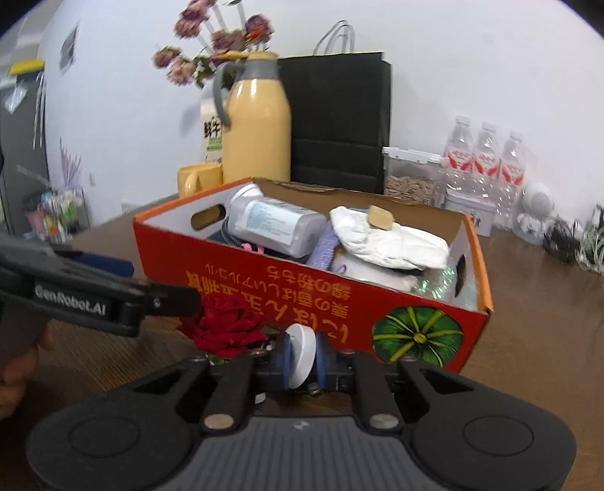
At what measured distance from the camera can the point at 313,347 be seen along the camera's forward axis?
11.4 cm

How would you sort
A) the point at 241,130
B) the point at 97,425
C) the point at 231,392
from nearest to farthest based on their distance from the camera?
the point at 97,425 < the point at 231,392 < the point at 241,130

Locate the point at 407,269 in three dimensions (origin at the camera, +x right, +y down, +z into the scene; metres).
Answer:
(0.082, -0.002, 0.210)

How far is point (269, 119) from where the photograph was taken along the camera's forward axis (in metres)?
0.453

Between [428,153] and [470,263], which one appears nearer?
[470,263]

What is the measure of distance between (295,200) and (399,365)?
359 millimetres

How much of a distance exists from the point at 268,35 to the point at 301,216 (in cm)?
47.6

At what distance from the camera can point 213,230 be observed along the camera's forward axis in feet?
1.188

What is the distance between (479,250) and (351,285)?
13.3 cm

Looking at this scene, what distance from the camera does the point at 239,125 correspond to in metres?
0.449

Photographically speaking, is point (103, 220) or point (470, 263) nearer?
point (470, 263)

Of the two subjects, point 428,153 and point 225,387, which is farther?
point 428,153

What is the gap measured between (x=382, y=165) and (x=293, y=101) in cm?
24.2

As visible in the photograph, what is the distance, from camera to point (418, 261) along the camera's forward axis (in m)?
0.206

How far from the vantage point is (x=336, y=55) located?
1.460 feet

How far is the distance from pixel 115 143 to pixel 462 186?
141.5cm

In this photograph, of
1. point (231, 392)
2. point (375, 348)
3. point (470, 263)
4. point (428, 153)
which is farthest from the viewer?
point (428, 153)

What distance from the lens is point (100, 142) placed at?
3.545ft

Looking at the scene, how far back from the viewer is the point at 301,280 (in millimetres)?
181

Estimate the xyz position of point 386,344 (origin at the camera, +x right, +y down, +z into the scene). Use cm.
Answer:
(5.5, 4.7, 17.5)

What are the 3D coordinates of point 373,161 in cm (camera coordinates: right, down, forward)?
(14.0, -21.8, 51.1)

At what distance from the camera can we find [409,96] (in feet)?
1.663

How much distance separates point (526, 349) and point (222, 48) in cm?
70.2
